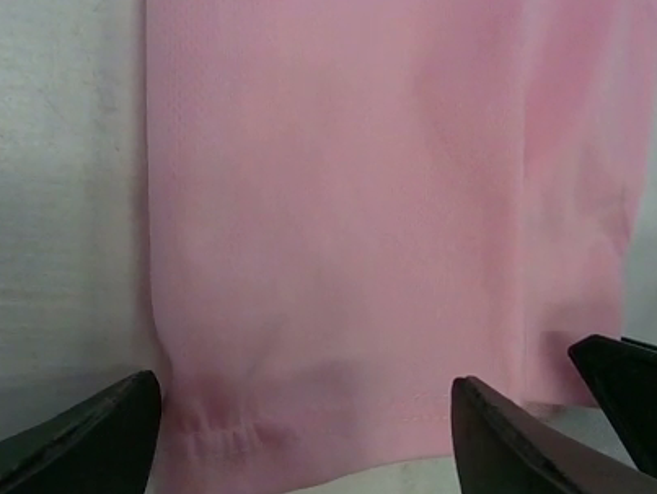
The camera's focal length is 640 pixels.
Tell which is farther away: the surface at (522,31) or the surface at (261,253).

surface at (522,31)

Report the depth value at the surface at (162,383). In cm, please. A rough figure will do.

16

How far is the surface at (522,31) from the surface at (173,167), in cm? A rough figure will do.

14

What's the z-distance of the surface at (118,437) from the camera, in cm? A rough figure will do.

12

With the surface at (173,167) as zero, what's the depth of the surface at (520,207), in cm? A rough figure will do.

8

